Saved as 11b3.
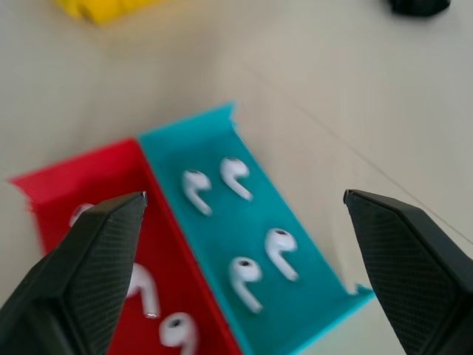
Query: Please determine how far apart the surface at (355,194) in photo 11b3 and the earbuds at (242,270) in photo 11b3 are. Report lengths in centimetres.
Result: They're about 11cm apart.
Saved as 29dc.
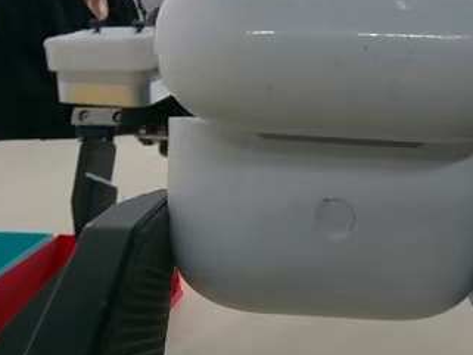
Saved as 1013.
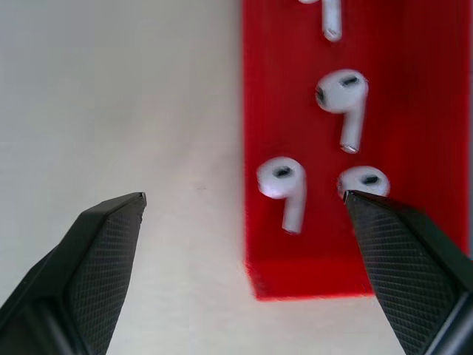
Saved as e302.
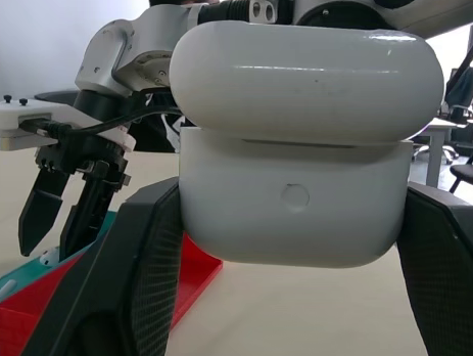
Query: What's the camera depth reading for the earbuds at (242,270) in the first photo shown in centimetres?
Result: Roughly 19cm from the viewpoint.
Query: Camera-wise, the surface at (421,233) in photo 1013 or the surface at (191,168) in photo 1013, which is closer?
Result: It's the surface at (421,233) in photo 1013.
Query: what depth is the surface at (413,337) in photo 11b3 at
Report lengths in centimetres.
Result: 7cm, roughly.
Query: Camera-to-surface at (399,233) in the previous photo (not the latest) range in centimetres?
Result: Roughly 7cm.
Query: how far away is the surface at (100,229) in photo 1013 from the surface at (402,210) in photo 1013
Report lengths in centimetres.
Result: My estimate is 8cm.
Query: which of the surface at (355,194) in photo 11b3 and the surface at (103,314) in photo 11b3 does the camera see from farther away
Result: The surface at (355,194) in photo 11b3 sits farther back.
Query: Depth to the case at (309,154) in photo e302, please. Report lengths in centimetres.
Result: Somewhere near 8cm.
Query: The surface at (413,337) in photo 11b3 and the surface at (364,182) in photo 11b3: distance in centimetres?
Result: About 20cm apart.
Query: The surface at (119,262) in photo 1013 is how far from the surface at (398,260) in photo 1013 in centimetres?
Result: My estimate is 7cm.
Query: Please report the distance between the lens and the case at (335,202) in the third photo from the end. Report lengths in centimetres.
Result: It's roughly 8cm from the lens.
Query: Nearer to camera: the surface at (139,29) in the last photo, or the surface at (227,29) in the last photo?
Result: Should be the surface at (227,29) in the last photo.
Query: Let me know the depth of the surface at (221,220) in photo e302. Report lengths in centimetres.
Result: It's about 9cm away.
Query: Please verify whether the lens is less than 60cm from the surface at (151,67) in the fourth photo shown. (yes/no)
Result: Yes
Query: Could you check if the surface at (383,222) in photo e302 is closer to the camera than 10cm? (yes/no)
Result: Yes
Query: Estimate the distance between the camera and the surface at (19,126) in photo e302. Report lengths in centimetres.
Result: 28cm from the camera.
